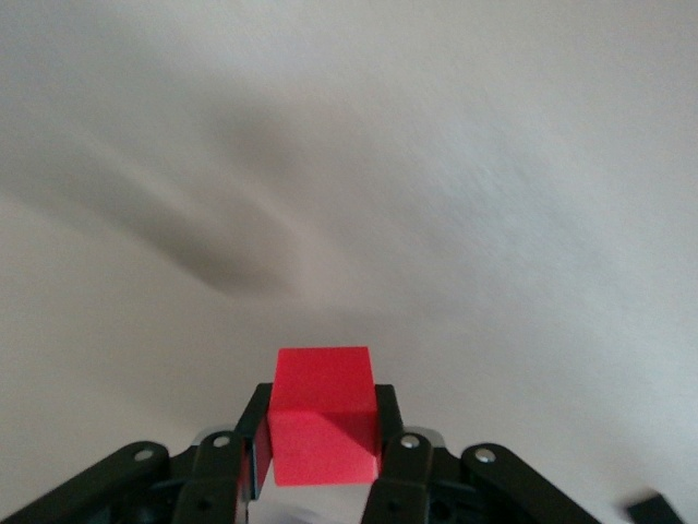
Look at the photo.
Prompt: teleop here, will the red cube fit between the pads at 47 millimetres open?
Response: Yes.

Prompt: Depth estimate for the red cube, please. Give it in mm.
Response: 137 millimetres.

